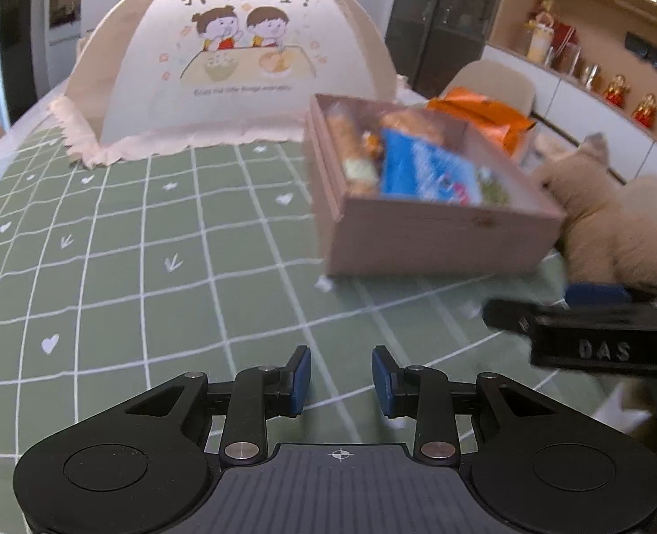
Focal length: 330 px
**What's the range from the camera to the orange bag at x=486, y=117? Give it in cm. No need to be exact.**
40cm.

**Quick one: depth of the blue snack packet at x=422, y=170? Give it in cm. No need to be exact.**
24cm.

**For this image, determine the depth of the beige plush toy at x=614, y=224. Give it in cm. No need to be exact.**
22cm.

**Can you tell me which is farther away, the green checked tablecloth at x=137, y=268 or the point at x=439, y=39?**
The point at x=439, y=39.

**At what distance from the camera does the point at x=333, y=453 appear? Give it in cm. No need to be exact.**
6cm.

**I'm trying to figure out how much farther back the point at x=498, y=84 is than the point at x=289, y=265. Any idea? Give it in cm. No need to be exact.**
79cm.

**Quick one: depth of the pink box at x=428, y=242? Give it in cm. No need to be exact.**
22cm.

